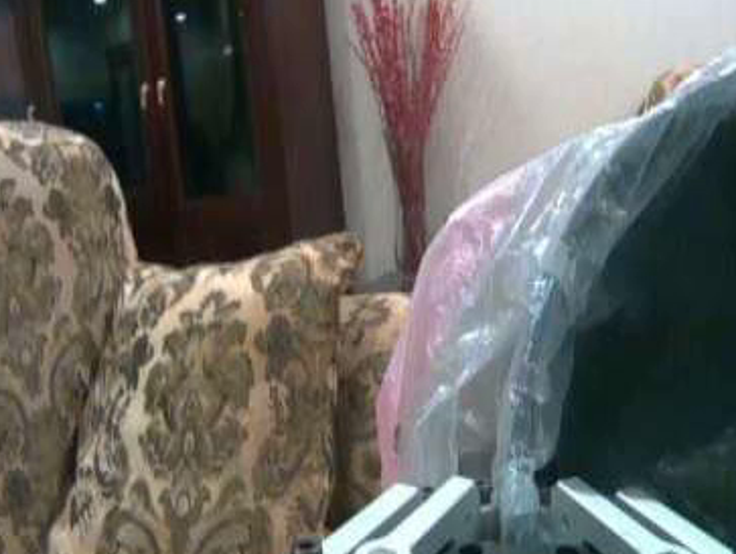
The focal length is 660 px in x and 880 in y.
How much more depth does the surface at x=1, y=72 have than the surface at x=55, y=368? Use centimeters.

159.2 centimetres.

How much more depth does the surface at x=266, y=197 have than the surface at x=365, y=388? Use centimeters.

126.9 centimetres.

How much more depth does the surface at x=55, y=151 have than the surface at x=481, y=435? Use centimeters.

98.4 centimetres.

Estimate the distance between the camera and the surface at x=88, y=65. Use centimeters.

248.4 centimetres.

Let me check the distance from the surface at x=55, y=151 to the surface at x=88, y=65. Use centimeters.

144.6 centimetres.

